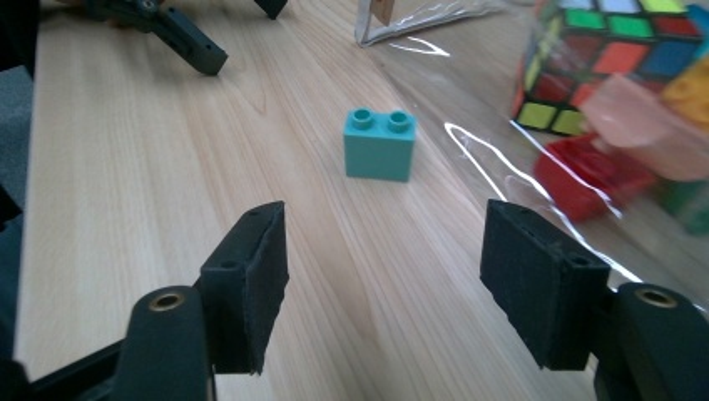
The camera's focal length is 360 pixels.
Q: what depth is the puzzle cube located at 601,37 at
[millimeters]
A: ~150 mm.
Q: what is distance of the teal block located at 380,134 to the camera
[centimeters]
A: ~16 cm.
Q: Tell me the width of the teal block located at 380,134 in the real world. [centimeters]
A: ~3 cm.
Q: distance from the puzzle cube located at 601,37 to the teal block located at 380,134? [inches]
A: ~4 in.
